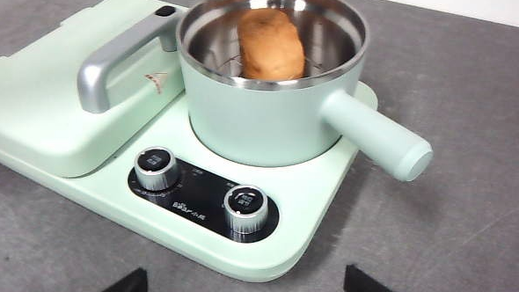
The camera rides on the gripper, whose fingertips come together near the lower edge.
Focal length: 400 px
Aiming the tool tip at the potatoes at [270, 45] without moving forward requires 0.8 in to the right and 2.4 in up.
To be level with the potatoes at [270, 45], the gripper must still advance 9.3 in.
